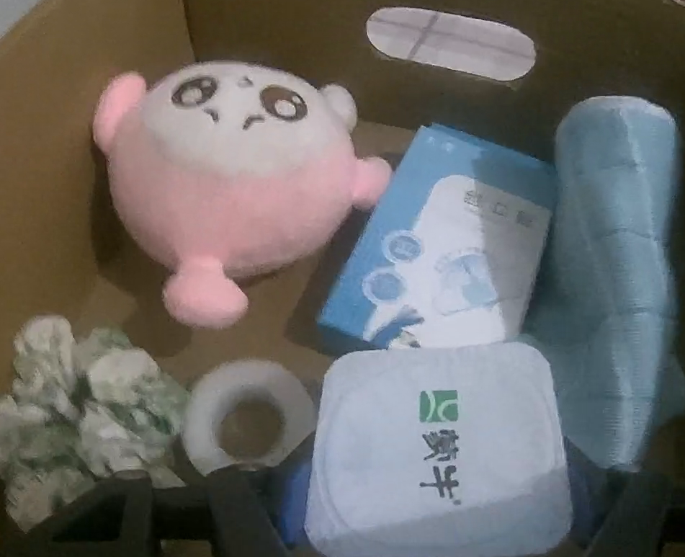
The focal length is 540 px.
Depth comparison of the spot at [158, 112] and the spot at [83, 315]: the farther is the spot at [83, 315].
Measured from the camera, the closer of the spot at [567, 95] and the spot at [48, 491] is the spot at [48, 491].
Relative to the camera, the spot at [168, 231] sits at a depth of 0.17 m.
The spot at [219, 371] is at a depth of 0.16 m.
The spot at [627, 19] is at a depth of 0.18 m.
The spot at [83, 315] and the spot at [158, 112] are 0.10 m apart.
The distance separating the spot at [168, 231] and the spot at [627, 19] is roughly 0.20 m.
